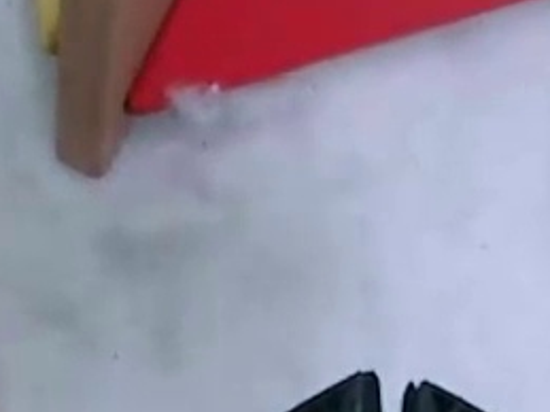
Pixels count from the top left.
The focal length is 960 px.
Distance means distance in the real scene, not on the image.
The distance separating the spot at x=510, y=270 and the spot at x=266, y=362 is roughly 4.3 cm.
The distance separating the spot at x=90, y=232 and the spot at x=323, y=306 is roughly 3.9 cm.
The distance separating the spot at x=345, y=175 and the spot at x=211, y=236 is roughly 2.4 cm.
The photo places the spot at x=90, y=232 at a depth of 16.1 cm.
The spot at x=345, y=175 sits 15.5 cm from the camera.
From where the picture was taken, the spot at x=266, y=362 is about 15.9 cm away.
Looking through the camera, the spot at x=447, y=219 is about 15.3 cm away.
